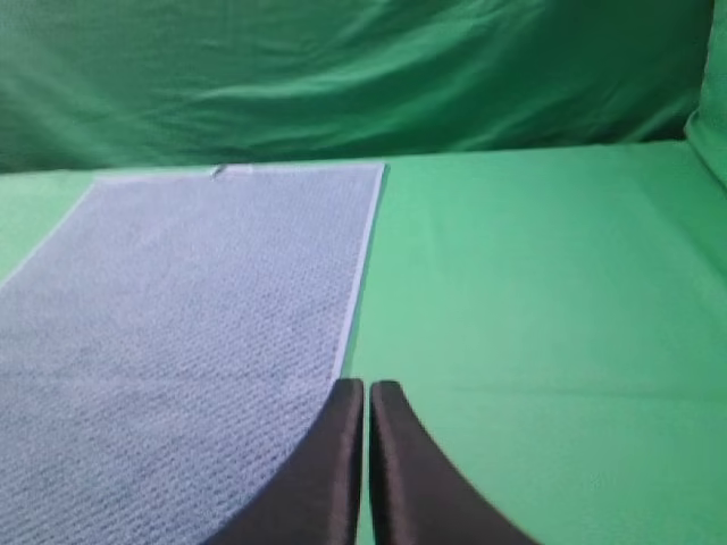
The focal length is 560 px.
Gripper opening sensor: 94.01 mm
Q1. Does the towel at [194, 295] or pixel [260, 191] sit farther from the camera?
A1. pixel [260, 191]

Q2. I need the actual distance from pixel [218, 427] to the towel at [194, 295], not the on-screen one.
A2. 16.4 cm

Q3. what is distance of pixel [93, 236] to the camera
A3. 66.2 cm

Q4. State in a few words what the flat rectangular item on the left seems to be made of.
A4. Soft woven fabric

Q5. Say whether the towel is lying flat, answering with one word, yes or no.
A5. Yes

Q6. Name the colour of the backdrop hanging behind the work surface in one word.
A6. Green

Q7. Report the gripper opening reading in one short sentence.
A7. The gripper opening reads 94.01 mm.

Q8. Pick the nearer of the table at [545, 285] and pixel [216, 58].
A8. the table at [545, 285]

